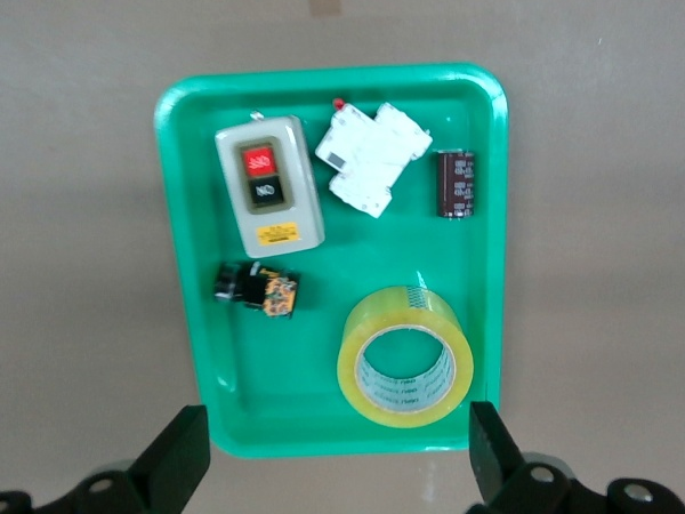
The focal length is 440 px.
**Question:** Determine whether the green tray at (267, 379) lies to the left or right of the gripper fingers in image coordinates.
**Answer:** Left

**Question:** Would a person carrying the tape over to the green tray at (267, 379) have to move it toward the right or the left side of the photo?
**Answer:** Left

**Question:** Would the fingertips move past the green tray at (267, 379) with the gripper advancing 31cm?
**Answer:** Yep

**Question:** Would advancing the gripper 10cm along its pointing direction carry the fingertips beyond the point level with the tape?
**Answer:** Nope

